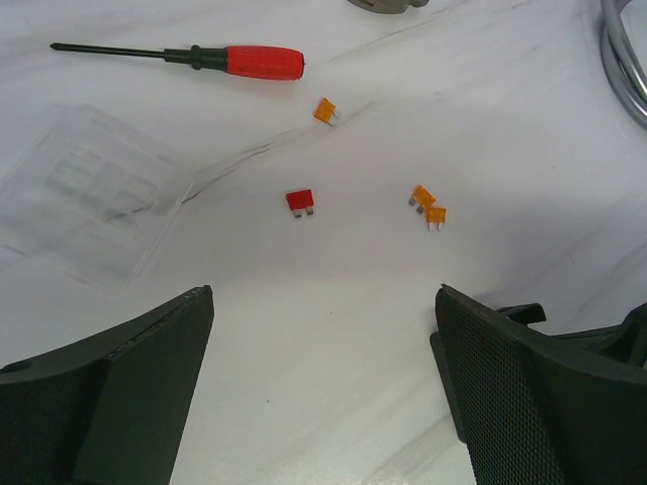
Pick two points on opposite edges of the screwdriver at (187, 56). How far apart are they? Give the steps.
Actual size ≈ 16.6 cm
Edge pixels: (51, 47), (303, 65)
Size in the image = √((303 - 51)² + (65 - 47)²) = 253 px
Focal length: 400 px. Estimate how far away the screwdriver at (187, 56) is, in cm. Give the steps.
Depth = focal length · actual size / size in the image = 400 · 16.6 / 253 = 26.2 cm
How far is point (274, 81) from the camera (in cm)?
30.4
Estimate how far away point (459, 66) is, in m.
0.380
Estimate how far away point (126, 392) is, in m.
0.088
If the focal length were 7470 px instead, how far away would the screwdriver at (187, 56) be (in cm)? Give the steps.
Depth = focal length · actual size / size in the image = 7470 · 16.6 / 253 = 490.1 cm
